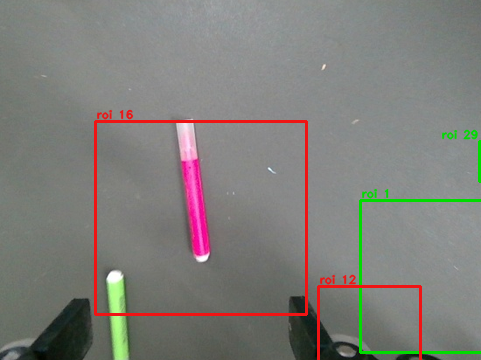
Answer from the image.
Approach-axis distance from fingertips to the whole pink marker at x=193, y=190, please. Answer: 14.8 centimetres
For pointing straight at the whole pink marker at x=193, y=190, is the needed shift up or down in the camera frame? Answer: up
